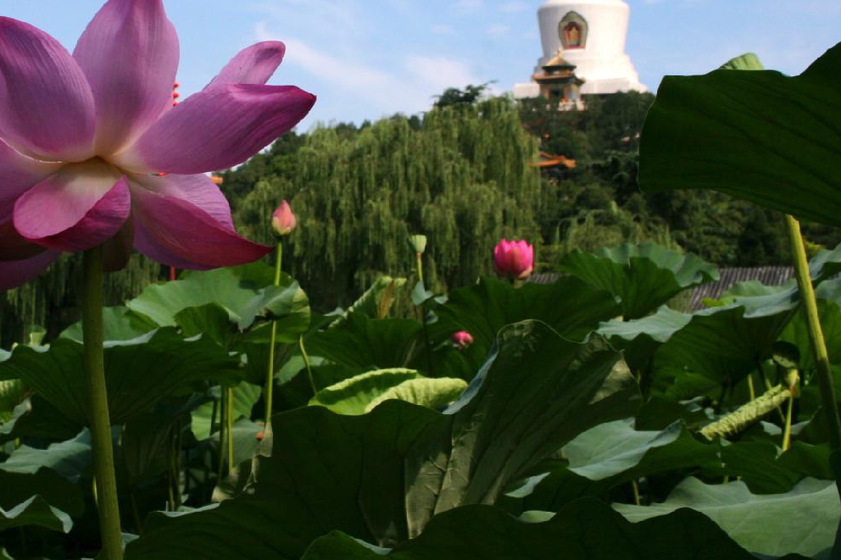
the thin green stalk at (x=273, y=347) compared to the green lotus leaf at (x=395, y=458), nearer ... green lotus leaf
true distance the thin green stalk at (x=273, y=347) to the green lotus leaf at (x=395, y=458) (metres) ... 0.72
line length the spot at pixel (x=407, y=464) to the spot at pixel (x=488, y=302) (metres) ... 0.92
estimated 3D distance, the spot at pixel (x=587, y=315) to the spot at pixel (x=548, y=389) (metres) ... 0.90
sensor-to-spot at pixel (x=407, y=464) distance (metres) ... 1.14
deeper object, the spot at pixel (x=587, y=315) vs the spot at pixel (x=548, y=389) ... spot at pixel (x=587, y=315)
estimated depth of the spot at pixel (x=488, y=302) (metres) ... 2.02
